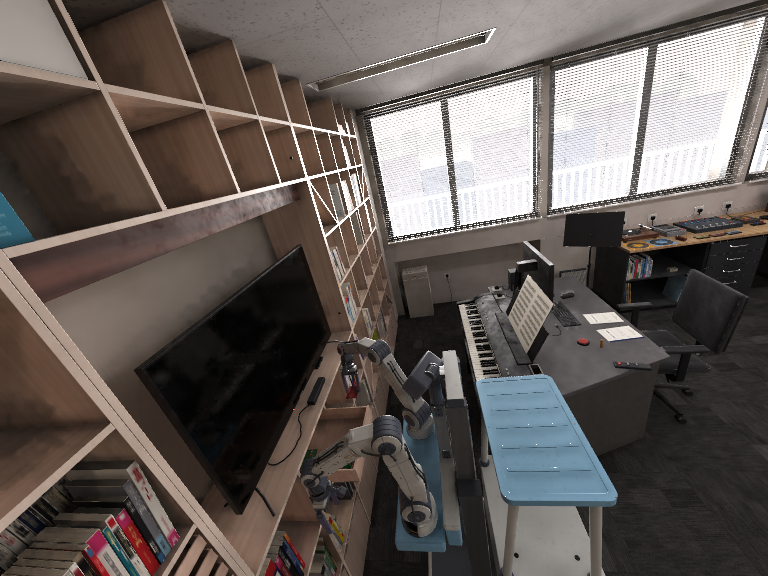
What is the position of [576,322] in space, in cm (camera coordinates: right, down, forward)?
(142.8, 25.6, 214.2)

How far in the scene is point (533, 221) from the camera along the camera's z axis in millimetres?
3467

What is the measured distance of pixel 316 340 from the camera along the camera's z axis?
1.702 m

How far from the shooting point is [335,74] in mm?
1826

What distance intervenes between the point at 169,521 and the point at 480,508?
2.998 ft

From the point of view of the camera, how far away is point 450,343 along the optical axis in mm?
3410

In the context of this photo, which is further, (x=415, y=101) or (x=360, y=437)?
(x=415, y=101)

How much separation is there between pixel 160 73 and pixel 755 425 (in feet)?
12.175

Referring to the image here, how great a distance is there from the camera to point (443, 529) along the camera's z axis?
994 millimetres

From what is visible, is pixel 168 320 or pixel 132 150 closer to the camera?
pixel 132 150

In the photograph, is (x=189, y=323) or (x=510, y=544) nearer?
(x=510, y=544)

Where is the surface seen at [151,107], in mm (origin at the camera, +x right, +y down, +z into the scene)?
(-646, -501, 802)

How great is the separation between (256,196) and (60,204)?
609 millimetres

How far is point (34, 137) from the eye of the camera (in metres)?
0.691

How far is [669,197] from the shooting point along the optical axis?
3.190 m

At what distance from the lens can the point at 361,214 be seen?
3050mm

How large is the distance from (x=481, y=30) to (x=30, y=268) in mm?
2181

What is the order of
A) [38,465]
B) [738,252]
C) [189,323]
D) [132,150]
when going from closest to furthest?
[38,465] < [132,150] < [189,323] < [738,252]

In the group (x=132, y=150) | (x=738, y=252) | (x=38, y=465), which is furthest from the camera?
(x=738, y=252)

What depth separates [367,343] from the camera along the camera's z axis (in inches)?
53.12

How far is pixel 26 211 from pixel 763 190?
5530 millimetres

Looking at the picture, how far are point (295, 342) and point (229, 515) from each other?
69.9 cm

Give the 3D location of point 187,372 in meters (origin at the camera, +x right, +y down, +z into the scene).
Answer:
(-0.578, 0.248, 0.849)
